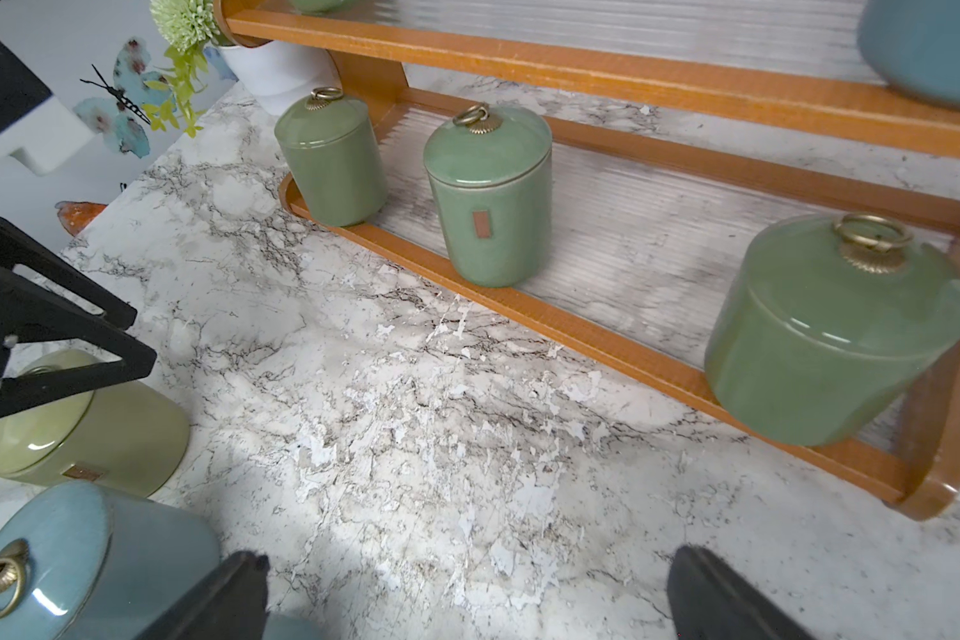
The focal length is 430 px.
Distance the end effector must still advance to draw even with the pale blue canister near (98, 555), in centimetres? 7.8 centimetres
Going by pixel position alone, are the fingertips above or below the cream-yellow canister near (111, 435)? below
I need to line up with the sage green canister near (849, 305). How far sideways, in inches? right by 5.7 inches
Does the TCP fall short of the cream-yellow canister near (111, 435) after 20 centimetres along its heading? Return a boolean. false
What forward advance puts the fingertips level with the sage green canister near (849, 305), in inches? 3.6 inches
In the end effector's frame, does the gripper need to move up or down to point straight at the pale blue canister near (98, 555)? down
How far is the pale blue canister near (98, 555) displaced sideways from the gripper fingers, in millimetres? left by 180 millimetres
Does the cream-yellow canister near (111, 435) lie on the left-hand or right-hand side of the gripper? left
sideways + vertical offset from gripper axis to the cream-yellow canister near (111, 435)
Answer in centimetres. left by 23.3 centimetres, down by 9.3 centimetres
